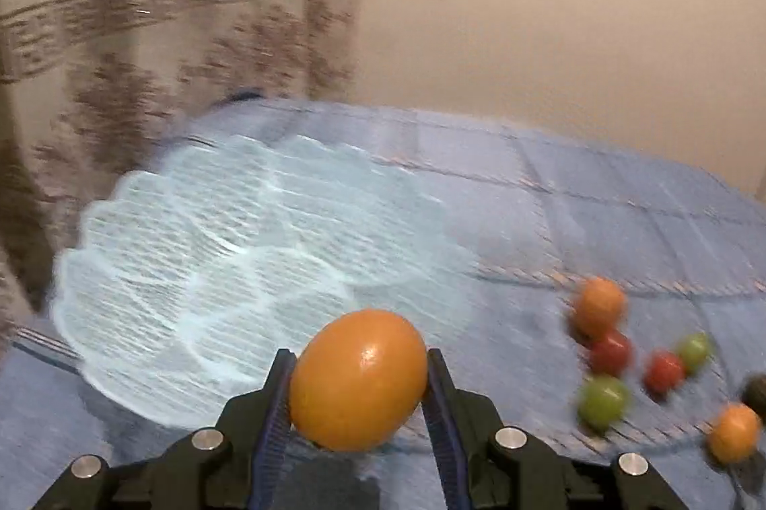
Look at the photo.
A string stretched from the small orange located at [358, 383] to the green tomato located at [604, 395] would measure 162 millimeters.
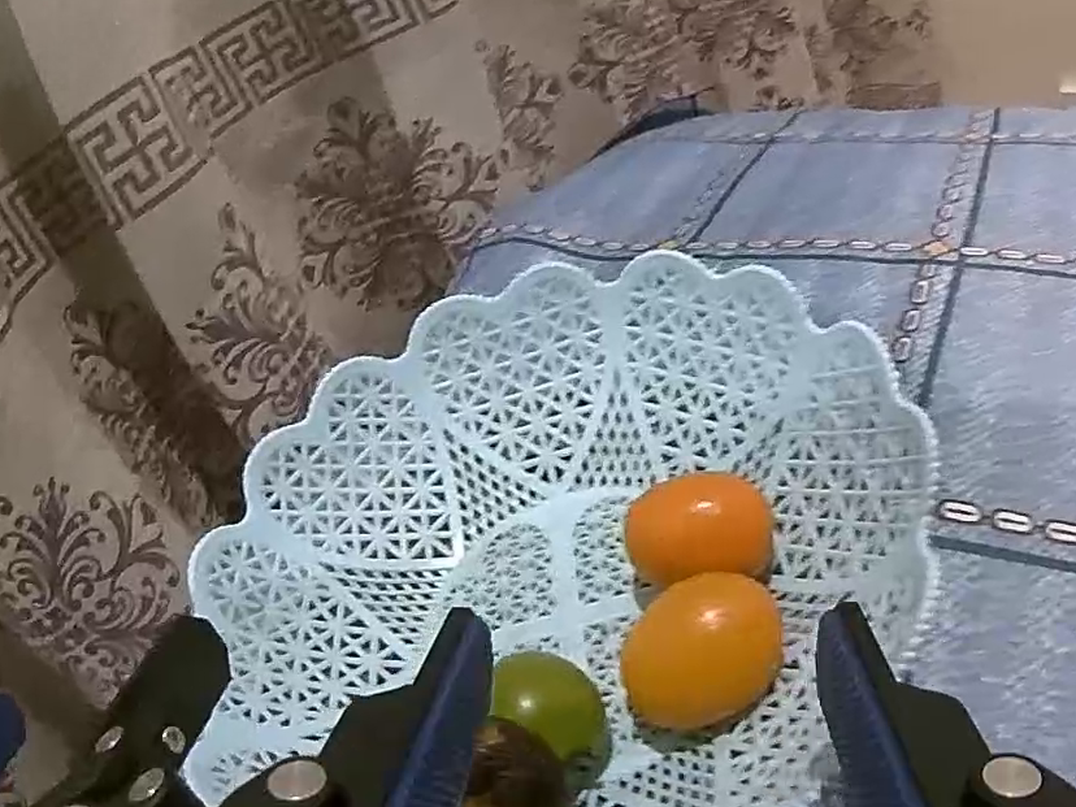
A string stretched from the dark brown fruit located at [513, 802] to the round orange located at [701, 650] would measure 56 millimeters.
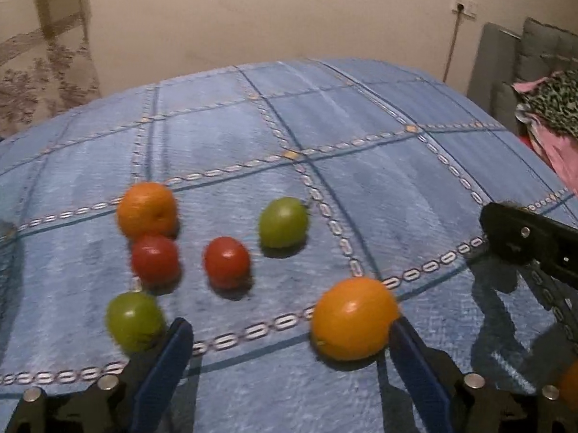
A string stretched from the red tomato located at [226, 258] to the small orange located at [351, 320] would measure 66 millimeters.
